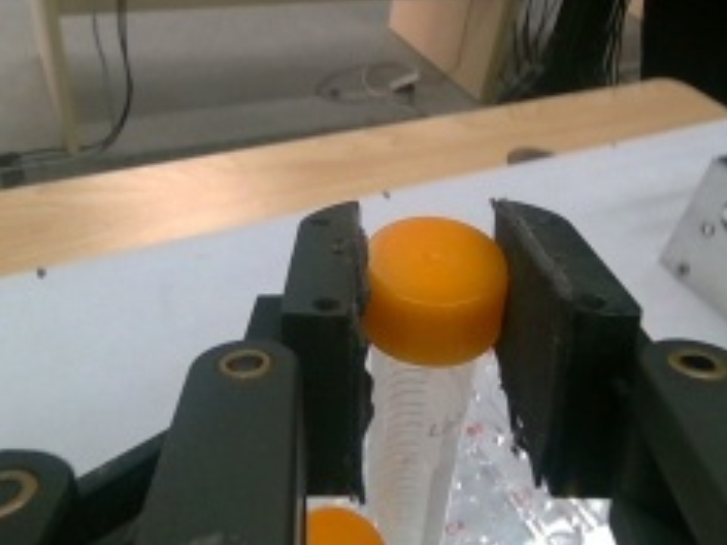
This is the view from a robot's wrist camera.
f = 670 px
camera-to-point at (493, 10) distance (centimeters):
180
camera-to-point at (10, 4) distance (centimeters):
215
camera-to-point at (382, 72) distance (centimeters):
211
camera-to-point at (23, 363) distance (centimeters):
29
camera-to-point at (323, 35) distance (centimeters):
227
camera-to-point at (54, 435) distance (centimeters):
27
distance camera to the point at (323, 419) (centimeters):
8
